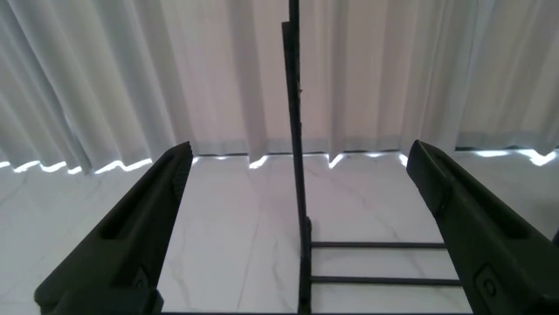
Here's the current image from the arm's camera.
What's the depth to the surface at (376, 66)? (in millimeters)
1305 mm
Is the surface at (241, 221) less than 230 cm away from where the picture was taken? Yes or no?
yes
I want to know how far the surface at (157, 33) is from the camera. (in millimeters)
1317 mm
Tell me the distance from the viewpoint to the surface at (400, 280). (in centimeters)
88.7 cm
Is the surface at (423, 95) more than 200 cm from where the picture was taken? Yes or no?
no
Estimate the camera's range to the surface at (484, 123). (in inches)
55.2 in
